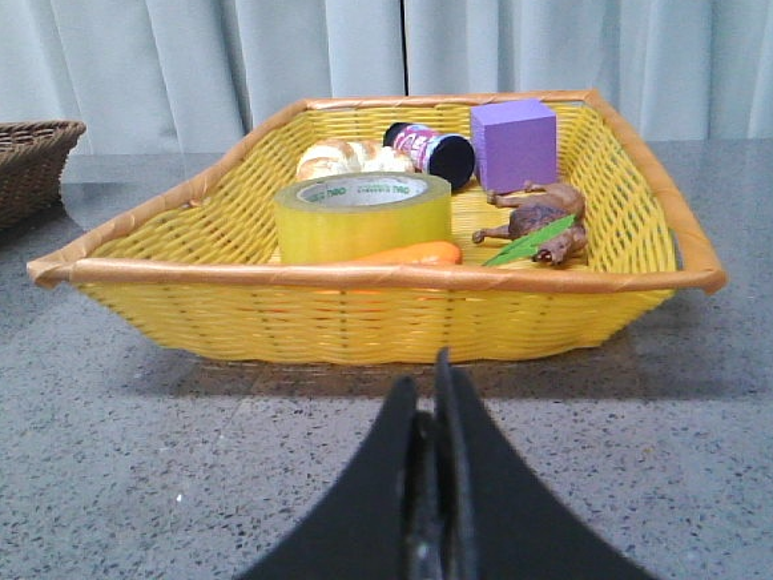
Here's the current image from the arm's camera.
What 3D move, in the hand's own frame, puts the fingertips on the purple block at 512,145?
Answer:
You'd move 6.8 cm to the right, 3.7 cm down and 41.5 cm forward.
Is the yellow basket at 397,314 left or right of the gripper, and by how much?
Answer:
It's 1.4 cm to the left.
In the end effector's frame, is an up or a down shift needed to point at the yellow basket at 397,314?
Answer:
The gripper should go down.
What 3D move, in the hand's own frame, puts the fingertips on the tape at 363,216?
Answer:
Using the gripper's own axes, the move from the fingertips to the tape at 363,216 is 3.5 cm to the left, 4.0 cm down and 24.2 cm forward.
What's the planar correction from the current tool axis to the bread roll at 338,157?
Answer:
To line the gripper up with the bread roll at 338,157 in its own frame, it should move 6.8 cm to the left and 4.4 cm down.
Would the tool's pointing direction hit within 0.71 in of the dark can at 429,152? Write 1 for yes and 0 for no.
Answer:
0
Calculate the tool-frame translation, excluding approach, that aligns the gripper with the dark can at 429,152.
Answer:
The alignment correction needed for the dark can at 429,152 in the gripper's frame is 0.2 cm to the right and 4.3 cm down.
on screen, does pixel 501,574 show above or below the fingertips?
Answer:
Pixel 501,574 appears below the fingertips in the image.
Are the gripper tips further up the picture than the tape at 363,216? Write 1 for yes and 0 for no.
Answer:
0.
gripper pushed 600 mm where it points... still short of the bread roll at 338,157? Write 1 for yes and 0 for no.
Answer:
0
